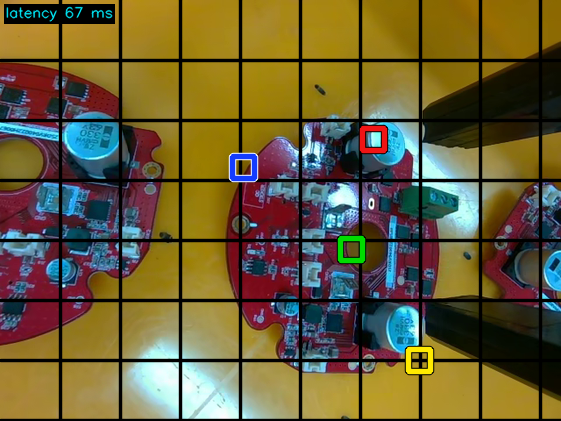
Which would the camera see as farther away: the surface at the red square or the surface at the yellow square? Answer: surface at the yellow square
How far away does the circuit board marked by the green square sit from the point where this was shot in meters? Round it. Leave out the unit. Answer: 0.13
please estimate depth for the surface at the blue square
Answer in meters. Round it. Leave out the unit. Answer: 0.13
